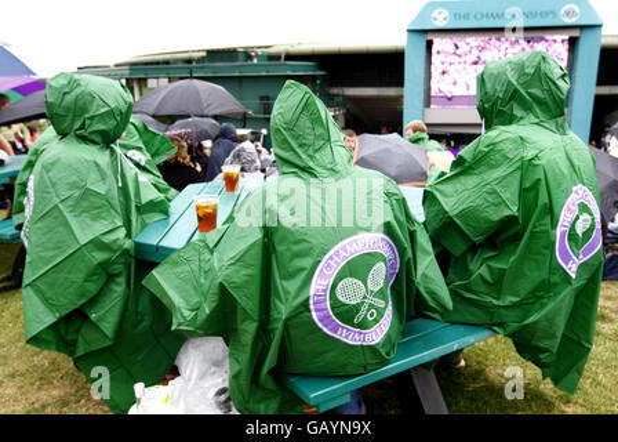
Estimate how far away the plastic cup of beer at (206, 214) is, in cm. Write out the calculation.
Edge pixels: (206, 195), (206, 232)
True span ≈ 19.1 cm
Apparent span = 232 − 195 = 37 px
Focal length ≈ 470 px
Depth = focal length × true span / apparent span = 470 × 19.1 / 37 = 242.6 cm
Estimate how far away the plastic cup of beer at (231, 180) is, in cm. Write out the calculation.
Edge pixels: (230, 164), (230, 192)
True span ≈ 19.7 cm
Apparent span = 192 − 164 = 28 px
Depth = focal length × true span / apparent span = 470 × 19.7 / 28 = 330.7 cm
